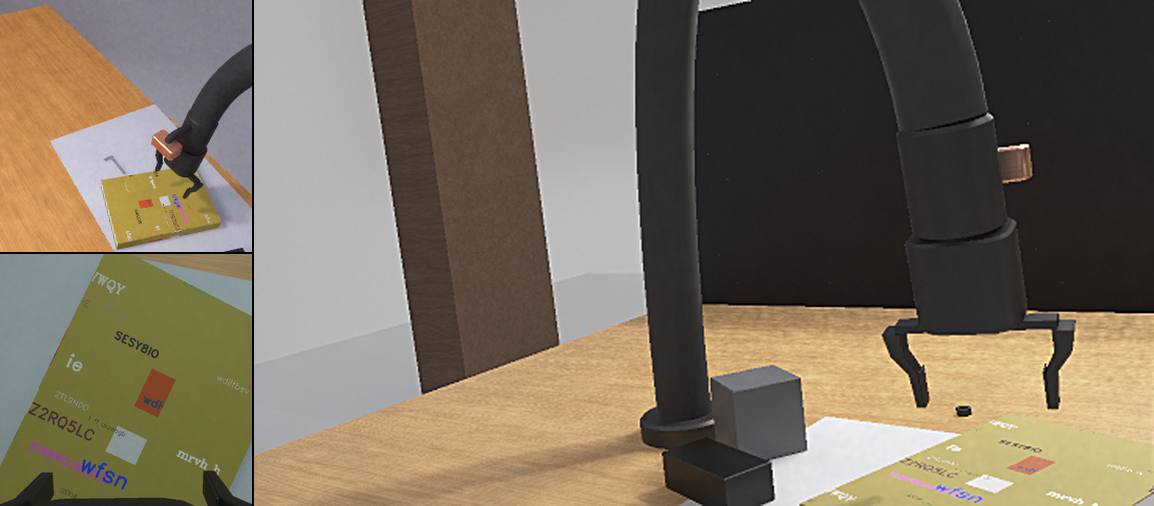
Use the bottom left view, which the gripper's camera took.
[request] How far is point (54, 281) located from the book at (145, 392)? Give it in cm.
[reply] About 12.3 centimetres
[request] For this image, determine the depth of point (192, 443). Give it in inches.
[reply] About 7.8 inches
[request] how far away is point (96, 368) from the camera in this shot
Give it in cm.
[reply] About 20.4 centimetres
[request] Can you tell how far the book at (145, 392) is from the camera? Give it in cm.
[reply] About 20.2 centimetres
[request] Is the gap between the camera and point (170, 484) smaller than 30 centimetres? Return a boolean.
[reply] True
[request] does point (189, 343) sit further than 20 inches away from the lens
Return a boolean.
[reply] False
